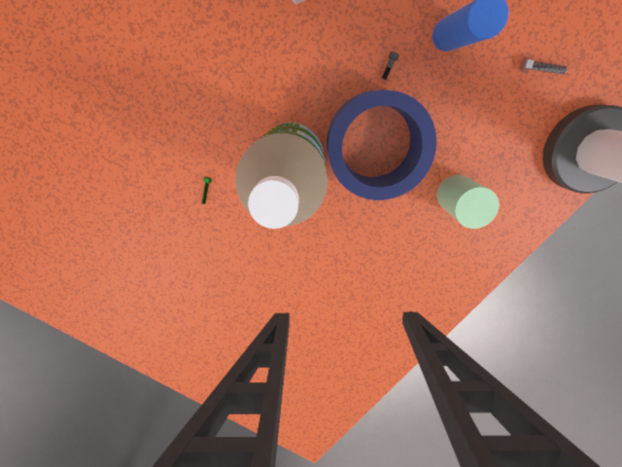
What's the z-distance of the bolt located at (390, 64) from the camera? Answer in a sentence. It's 14.1 inches away.
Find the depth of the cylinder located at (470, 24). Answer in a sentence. The depth is 10.8 inches.
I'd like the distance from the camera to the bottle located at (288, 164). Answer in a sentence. It's roughly 9.6 inches from the lens.
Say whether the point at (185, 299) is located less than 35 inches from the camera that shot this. Yes
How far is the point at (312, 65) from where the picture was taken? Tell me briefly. Somewhere near 14.4 inches.
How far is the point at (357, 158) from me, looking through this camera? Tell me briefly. 15.7 inches.
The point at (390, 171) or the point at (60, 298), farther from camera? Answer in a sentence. The point at (60, 298) is more distant.
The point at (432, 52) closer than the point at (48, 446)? Yes
